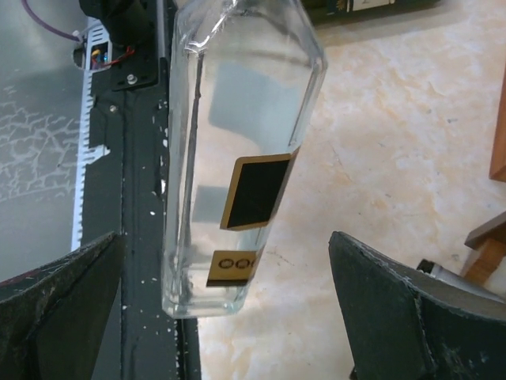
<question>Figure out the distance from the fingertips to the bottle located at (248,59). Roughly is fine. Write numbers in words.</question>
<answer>seven centimetres</answer>
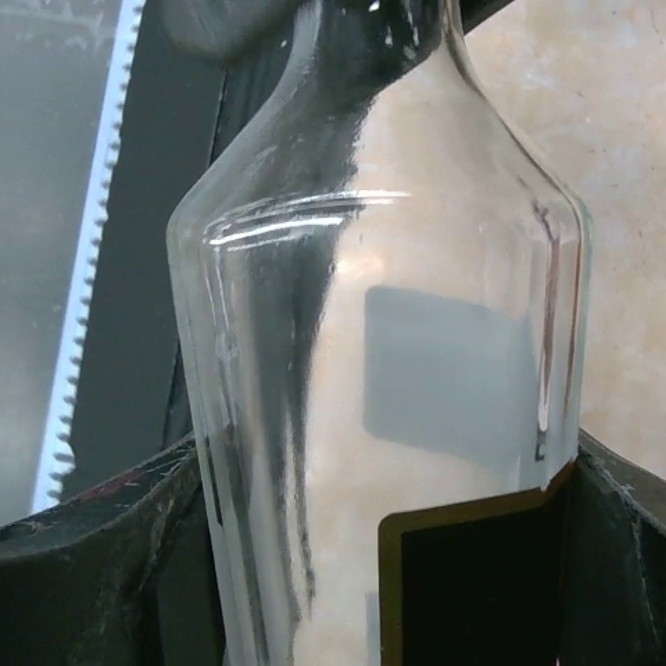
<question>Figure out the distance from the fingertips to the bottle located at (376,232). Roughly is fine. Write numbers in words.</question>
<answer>eight centimetres</answer>
